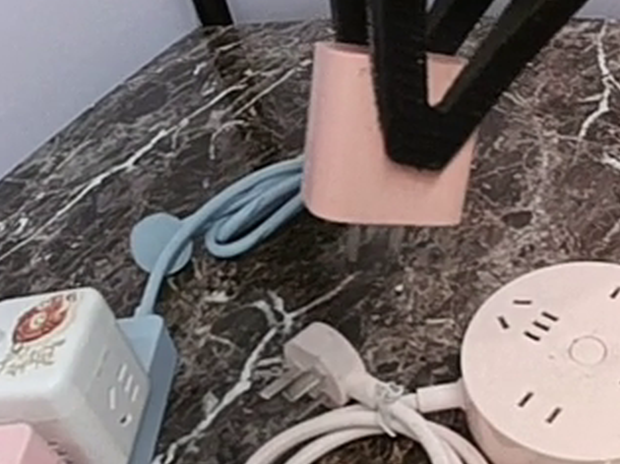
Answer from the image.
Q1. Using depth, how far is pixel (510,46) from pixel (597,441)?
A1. Around 0.139 m.

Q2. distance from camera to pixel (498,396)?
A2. About 0.236 m.

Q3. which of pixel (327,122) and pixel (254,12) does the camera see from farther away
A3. It's pixel (254,12).

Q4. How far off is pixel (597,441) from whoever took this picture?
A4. About 0.209 m.

